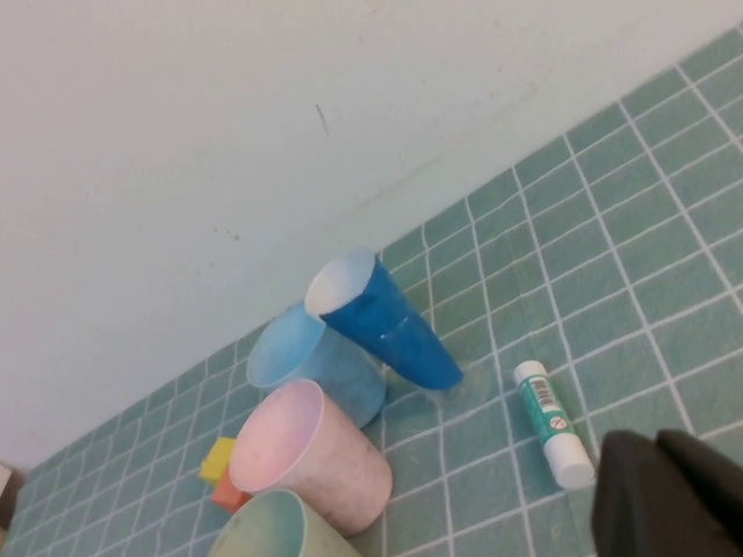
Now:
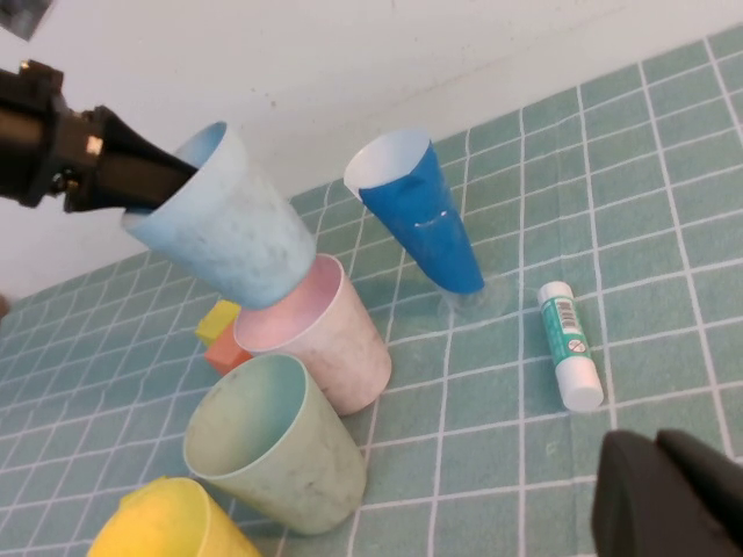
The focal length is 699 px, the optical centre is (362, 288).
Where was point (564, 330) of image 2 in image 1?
[543, 408]
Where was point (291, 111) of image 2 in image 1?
[256, 241]
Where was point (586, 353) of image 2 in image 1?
[569, 428]
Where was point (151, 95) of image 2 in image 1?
[122, 254]
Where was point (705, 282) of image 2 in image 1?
[665, 336]
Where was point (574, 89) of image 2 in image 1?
[510, 171]
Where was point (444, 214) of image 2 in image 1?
[406, 319]
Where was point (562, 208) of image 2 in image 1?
[521, 285]
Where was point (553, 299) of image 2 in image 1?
[527, 380]
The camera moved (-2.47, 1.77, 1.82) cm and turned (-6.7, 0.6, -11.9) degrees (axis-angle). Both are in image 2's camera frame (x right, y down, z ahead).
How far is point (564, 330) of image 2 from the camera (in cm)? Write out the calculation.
In image 1: (543, 408)
Lens distortion: small
With the camera's turn undone = (543, 408) rotated by (6.7, -0.6, 11.9) degrees = (513, 359)
Disparity in x = 513 − 564 = -51 px
Pixels from centre = 513 − 362 = 151 px
Depth = (focal length × move right − pixels from centre × move ahead) / disparity = (699 × (-2.47) − 151 × 1.82) / (-51) = (-1726.53 − 274.82) / (-51) = -2001.35 / (-51) = 39.2 cm
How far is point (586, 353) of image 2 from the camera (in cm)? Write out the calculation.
In image 1: (569, 428)
Lens distortion: small
With the camera's turn undone = (569, 428) rotated by (6.7, -0.6, 11.9) degrees = (533, 383)
Disparity in x = 533 − 586 = -53 px
Pixels from centre = 533 − 362 = 171 px
Depth = (focal length × move right − pixels from centre × move ahead) / disparity = (699 × (-2.47) − 171 × 1.82) / (-53) = (-1726.53 − 311.22) / (-53) = -2037.75 / (-53) = 38.4 cm
